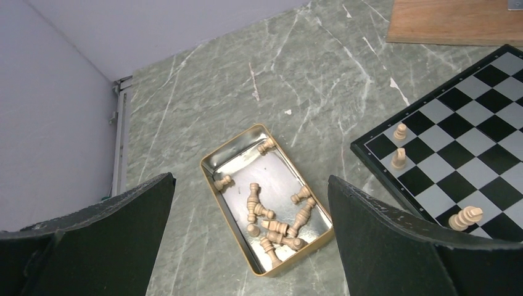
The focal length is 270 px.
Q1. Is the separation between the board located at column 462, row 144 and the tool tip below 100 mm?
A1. No

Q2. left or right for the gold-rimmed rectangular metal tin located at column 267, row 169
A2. right

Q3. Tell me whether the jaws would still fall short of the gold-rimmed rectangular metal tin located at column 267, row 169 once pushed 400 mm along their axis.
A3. No

